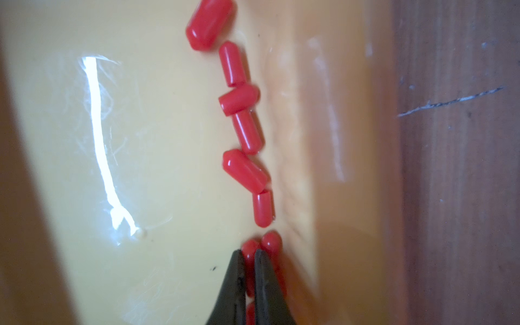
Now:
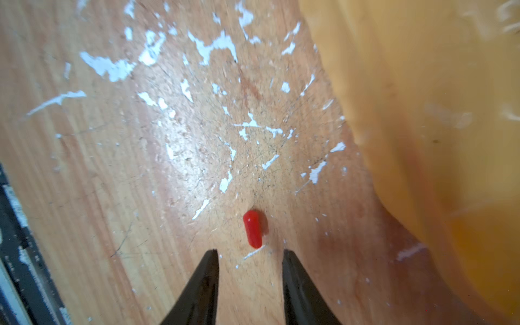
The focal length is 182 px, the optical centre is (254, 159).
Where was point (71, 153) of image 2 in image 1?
out of view
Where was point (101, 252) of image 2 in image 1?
out of view
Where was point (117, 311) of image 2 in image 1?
out of view
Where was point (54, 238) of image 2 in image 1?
out of view
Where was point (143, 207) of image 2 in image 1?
out of view
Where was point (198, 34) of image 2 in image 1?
out of view
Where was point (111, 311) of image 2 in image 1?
out of view
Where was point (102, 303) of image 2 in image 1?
out of view
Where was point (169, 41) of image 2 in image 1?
out of view
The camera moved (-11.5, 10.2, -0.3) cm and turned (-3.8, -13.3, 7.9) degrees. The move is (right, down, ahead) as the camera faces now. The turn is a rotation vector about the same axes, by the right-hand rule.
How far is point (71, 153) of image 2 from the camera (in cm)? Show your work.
Match in image 1: out of view, so can't triangulate
Depth ~ 13.6 cm
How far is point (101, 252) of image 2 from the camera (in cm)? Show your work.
Match in image 1: out of view, so can't triangulate
Depth ~ 14.9 cm
